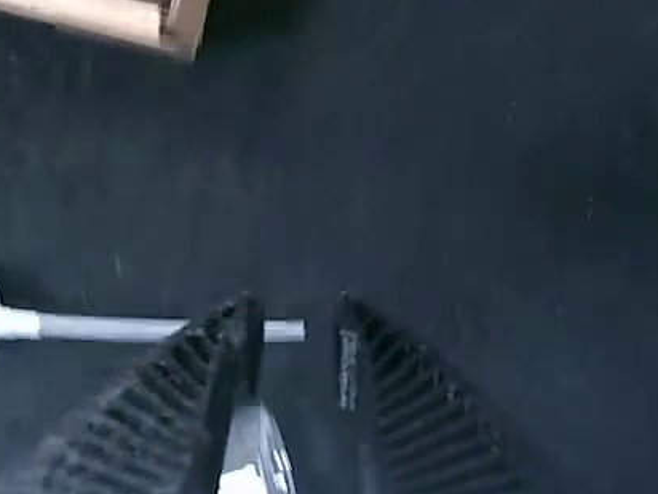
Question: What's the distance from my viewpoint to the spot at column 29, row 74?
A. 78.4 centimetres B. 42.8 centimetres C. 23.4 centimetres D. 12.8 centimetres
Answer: C. 23.4 centimetres

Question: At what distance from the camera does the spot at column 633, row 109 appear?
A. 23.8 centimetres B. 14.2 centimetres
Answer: A. 23.8 centimetres

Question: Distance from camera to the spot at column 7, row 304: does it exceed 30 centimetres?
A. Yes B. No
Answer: B. No

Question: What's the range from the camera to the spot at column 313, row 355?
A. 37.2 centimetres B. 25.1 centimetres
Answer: B. 25.1 centimetres

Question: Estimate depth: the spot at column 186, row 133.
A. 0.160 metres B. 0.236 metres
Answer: B. 0.236 metres

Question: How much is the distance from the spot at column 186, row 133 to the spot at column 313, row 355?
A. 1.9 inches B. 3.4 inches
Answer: B. 3.4 inches

